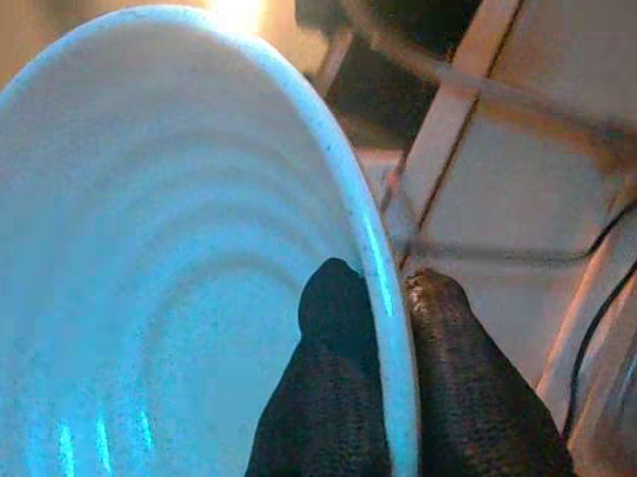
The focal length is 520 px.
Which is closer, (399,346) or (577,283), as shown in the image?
(399,346)

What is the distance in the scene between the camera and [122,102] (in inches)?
5.08

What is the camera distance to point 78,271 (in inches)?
6.33

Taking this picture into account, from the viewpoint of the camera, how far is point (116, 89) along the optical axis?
126 millimetres

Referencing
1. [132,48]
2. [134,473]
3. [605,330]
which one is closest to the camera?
[132,48]

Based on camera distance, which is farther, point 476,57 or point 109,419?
point 476,57

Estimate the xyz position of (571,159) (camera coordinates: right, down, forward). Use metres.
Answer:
(0.235, -0.073, 0.471)

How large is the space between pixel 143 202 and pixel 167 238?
1.2cm

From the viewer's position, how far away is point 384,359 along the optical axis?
6.5 cm

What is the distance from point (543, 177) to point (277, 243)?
1.355ft

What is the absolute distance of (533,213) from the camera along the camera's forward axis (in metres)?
0.472

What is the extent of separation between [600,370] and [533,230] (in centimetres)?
13.5

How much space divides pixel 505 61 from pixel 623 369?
29.7 cm

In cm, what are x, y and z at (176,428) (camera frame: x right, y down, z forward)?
(-4.1, 5.5, 14.9)

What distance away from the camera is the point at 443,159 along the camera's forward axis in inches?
19.24

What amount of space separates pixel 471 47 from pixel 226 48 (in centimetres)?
46.5

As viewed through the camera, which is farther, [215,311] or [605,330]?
[605,330]

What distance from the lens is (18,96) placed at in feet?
0.428

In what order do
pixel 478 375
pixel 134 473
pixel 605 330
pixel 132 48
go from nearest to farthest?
1. pixel 478 375
2. pixel 132 48
3. pixel 134 473
4. pixel 605 330

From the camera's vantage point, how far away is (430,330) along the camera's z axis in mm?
71

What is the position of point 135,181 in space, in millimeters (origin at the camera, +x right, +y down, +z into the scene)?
(-50, -16, 146)

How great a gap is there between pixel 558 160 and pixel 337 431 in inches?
18.81

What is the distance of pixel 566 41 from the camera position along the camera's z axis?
0.491 m
